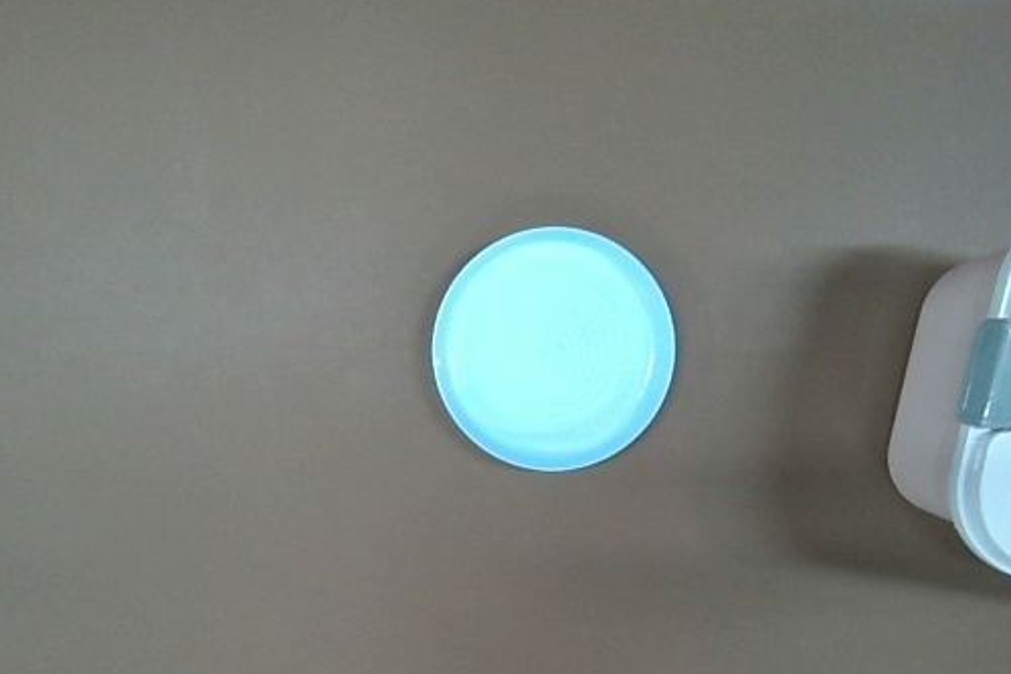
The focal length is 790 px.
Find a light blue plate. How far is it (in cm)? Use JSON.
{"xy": [553, 332], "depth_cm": 61.5}
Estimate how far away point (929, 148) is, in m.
0.60
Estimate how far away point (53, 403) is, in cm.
62.9
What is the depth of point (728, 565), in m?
0.64
